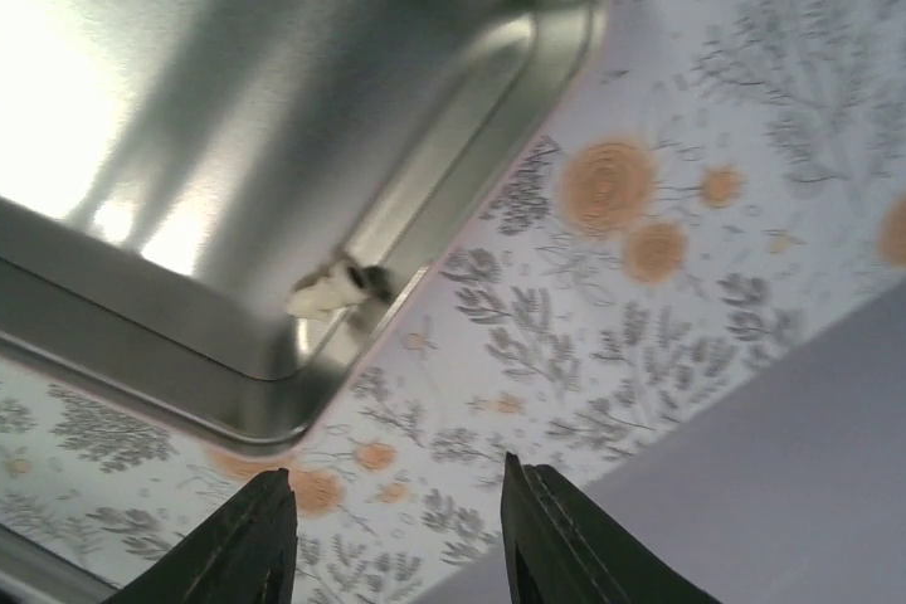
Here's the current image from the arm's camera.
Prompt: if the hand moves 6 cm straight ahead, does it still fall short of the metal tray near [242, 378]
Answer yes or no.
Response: yes

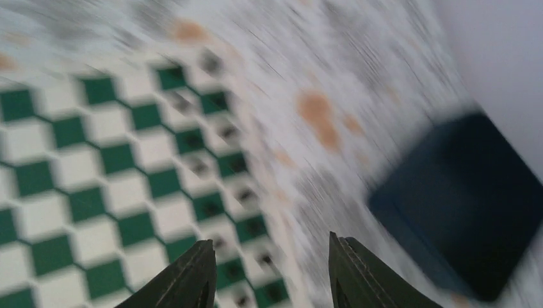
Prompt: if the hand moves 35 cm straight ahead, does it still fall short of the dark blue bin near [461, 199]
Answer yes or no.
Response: no

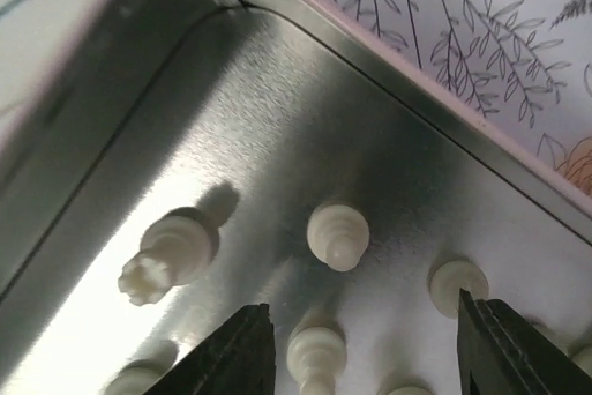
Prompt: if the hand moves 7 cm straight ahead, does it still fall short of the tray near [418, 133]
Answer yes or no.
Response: no

